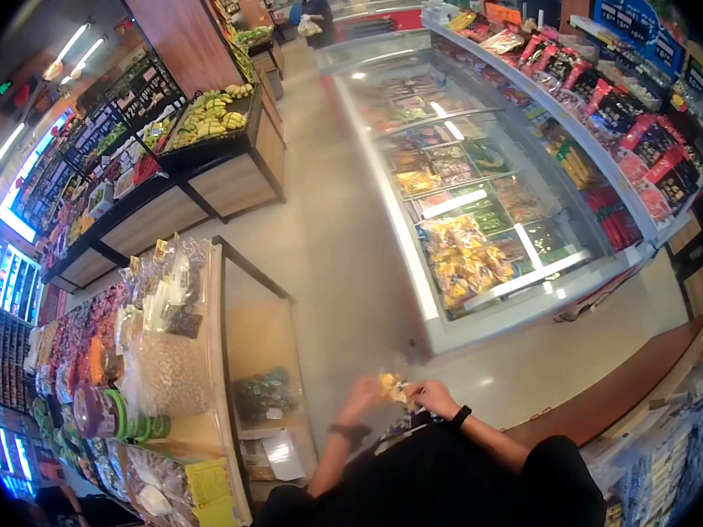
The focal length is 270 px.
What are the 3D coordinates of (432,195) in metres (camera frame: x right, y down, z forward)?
(0.344, -0.292, 1.090)

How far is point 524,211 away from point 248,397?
1657 mm

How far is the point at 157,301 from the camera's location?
79.9cm

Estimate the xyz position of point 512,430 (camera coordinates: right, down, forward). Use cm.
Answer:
(87.1, 90.9, 106.1)

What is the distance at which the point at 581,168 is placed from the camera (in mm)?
675

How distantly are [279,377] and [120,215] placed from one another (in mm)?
2032

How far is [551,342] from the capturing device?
1.422 metres

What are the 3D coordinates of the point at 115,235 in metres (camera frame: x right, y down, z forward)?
(-2.363, -0.278, 1.912)

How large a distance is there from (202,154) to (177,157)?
0.646 feet

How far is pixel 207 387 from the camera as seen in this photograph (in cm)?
73.5

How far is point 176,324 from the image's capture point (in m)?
0.811

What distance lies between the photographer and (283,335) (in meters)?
1.609

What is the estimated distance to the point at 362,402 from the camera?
21.26 inches

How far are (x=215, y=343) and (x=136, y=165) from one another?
188.4 cm

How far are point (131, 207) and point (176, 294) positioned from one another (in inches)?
67.82

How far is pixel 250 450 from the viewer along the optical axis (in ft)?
3.539

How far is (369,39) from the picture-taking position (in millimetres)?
1808
